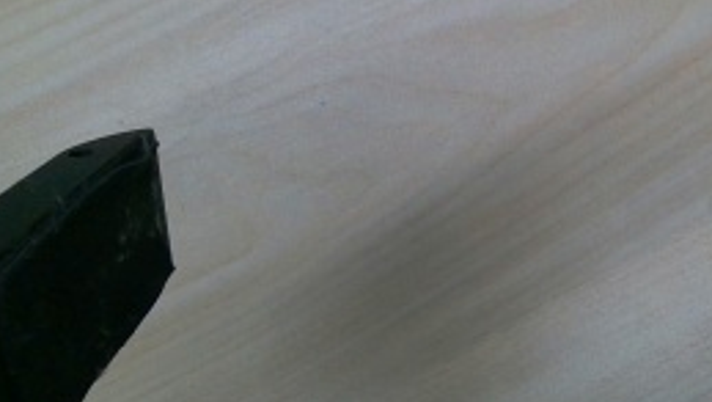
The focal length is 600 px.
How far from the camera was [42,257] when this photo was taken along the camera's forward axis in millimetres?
69

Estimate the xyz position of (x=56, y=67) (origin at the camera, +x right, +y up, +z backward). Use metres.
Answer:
(-0.078, 0.035, -0.162)

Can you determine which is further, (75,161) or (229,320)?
(229,320)

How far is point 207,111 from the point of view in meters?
0.157

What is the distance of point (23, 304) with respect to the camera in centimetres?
6.6

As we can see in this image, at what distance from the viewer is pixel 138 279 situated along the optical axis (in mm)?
89

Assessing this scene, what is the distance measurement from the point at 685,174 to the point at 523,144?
4.2 cm

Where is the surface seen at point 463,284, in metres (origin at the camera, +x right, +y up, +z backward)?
(0.027, -0.021, -0.148)

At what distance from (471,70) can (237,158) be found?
6.4cm

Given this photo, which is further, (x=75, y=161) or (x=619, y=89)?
(x=619, y=89)

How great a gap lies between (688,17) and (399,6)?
76 millimetres

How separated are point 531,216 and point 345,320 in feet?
0.174

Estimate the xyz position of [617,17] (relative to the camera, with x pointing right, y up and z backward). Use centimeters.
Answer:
(6.9, 4.8, -14.7)

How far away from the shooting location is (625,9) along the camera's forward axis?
5.79 inches

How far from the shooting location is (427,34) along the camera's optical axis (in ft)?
0.500

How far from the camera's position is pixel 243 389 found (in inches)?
6.01

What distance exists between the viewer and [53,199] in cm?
7.4

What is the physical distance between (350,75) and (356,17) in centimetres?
1.6

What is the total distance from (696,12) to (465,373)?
11.1 cm

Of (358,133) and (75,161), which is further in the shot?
(358,133)

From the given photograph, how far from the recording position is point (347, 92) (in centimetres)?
15.4
